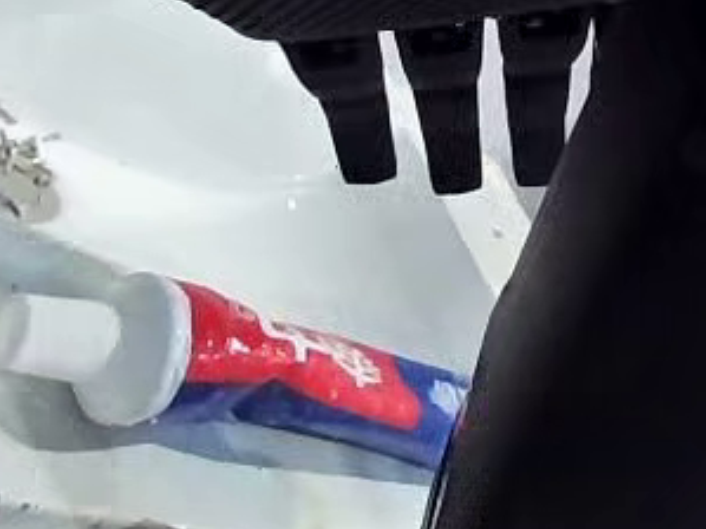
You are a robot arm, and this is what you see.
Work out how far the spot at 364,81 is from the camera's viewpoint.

0.133 m

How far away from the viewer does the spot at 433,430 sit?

0.246 m

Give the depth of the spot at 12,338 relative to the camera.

0.169 m

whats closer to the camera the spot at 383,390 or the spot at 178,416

the spot at 178,416

